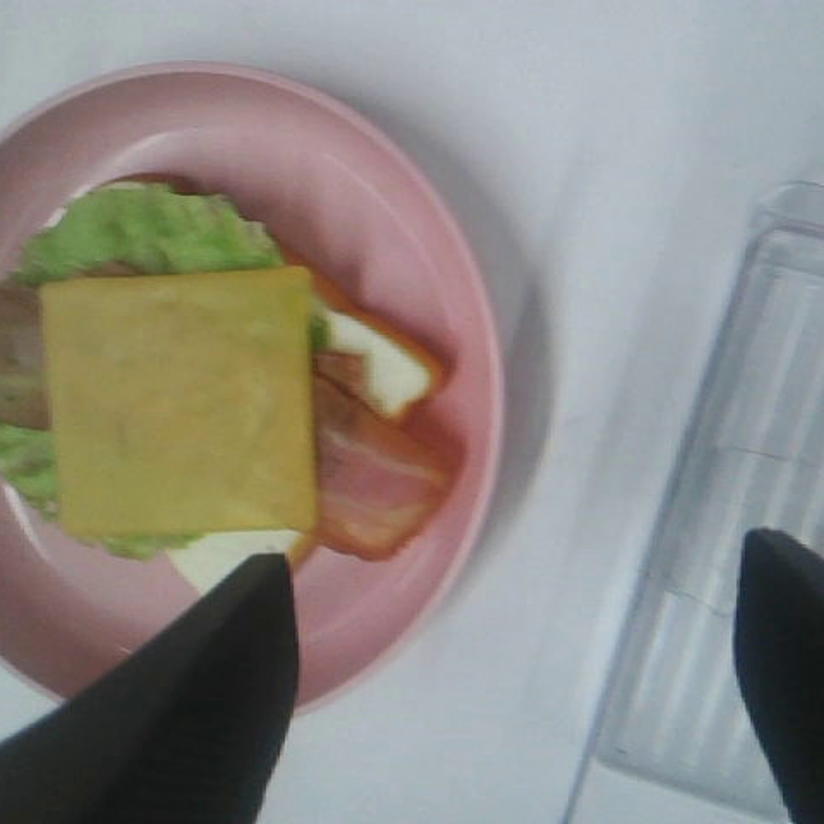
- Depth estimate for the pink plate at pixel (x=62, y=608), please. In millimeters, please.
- 298mm
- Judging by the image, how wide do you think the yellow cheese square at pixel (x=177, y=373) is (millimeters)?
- 83mm
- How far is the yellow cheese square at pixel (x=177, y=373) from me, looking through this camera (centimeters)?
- 25.7cm
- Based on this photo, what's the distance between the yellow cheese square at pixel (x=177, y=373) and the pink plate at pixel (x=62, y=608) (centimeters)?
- 10.5cm
